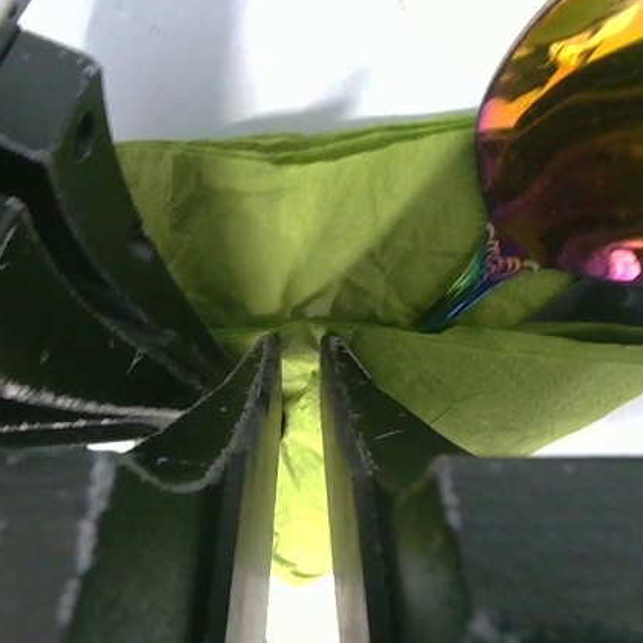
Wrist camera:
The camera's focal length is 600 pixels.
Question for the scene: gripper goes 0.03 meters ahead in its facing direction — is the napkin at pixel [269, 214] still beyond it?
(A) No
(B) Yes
A
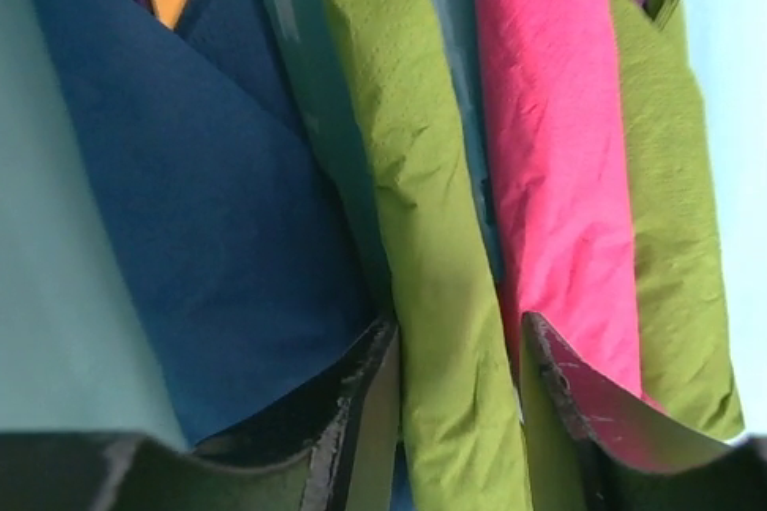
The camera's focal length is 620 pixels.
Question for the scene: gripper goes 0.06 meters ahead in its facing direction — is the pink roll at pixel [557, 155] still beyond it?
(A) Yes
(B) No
B
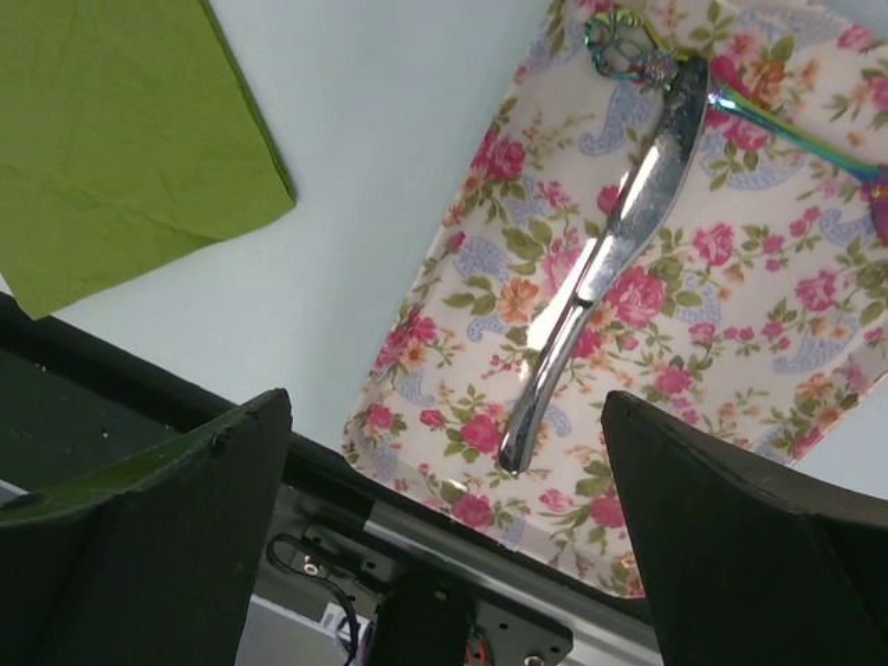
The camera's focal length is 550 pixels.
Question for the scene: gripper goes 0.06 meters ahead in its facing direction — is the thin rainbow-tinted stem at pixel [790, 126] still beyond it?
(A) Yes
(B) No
A
